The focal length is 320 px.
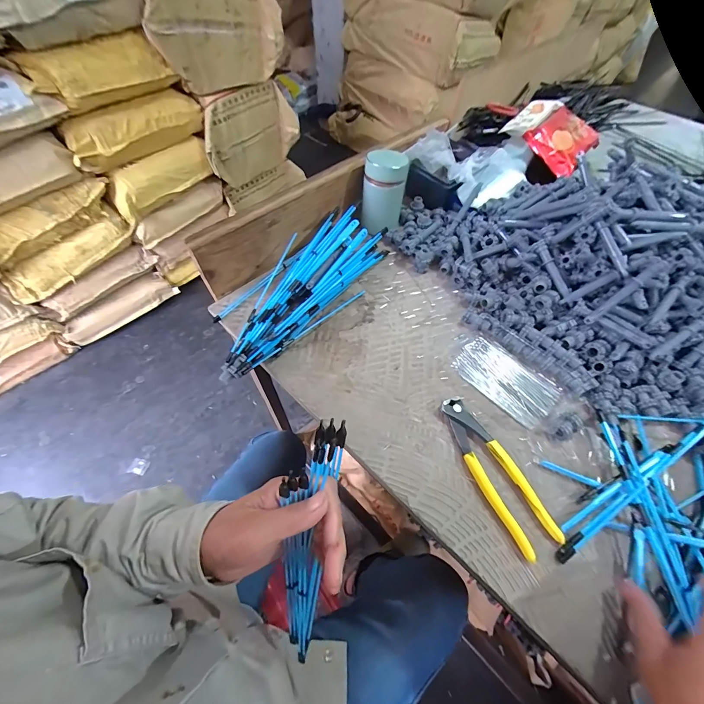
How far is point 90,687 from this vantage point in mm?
176

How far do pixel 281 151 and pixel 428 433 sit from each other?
1.48 meters

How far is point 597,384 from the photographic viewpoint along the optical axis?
0.40 meters

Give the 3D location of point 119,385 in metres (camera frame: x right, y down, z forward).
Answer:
(-0.855, 0.121, 1.190)

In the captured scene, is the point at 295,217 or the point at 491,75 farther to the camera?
the point at 491,75

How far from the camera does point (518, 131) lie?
62.4cm

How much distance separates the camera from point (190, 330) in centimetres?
137.0

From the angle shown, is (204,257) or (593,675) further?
(204,257)

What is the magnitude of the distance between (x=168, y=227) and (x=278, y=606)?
1279 millimetres

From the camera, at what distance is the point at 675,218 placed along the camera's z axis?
38.7 cm

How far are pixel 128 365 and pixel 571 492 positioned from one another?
4.666ft

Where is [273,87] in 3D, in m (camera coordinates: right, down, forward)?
(-0.306, -1.036, 1.270)

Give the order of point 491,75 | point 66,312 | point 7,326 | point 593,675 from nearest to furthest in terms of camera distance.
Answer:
point 593,675 < point 491,75 < point 7,326 < point 66,312

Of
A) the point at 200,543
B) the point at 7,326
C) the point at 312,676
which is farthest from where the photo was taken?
the point at 7,326

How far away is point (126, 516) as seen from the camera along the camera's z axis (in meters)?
0.27

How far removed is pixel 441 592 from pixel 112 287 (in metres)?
1.40

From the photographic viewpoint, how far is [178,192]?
121.0 centimetres

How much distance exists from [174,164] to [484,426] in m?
1.36

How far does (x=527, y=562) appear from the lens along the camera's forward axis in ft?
0.99

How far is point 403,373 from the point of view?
41.6cm

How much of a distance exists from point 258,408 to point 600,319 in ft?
3.41

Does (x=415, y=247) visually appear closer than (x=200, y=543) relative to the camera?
No

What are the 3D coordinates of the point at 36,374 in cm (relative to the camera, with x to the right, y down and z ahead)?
(-115.7, 8.2, 118.9)
